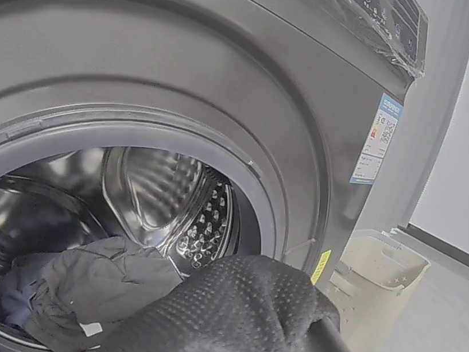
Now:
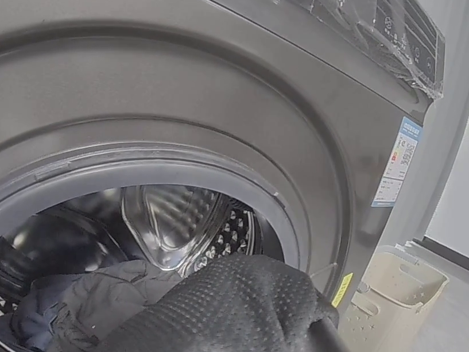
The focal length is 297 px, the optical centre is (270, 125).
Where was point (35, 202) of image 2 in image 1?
[7, 161]
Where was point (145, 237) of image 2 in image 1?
[127, 216]
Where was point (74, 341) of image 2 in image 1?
[53, 317]
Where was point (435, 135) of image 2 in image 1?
[421, 126]
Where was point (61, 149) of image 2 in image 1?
[35, 108]
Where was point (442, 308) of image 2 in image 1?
[424, 292]
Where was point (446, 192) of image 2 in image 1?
[431, 179]
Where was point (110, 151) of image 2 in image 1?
[82, 111]
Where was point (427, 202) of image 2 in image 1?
[412, 191]
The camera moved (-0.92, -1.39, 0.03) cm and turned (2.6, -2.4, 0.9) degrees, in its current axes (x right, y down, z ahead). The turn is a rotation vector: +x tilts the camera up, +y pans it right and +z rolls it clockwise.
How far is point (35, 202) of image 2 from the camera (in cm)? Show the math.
Match in image 1: (7, 161)
Lens distortion: too large to triangulate
Depth by eye ≈ 13.0 cm
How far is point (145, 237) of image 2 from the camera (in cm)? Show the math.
Match in image 1: (127, 216)
Lens distortion: too large to triangulate
Depth by eye ≈ 48.8 cm
